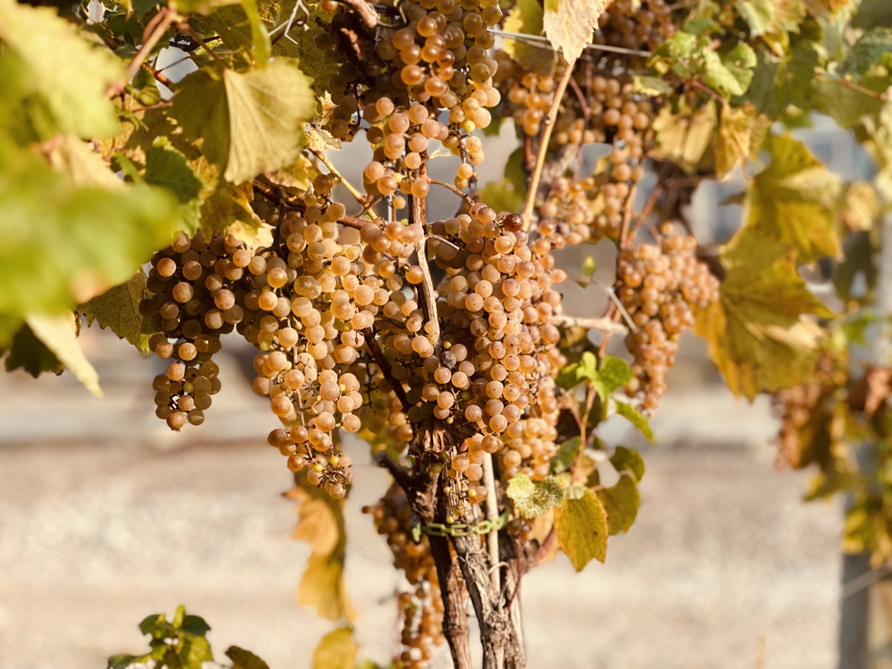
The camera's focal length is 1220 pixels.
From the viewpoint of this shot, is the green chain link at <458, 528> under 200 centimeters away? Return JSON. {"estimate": true}
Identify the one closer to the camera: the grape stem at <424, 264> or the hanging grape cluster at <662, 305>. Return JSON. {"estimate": "grape stem"}
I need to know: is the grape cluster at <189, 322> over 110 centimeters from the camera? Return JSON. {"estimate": false}
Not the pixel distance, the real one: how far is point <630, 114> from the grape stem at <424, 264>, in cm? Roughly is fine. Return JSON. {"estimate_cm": 30}
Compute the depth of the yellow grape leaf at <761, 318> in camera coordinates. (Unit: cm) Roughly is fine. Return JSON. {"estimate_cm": 100}
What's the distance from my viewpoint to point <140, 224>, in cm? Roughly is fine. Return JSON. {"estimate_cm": 47}
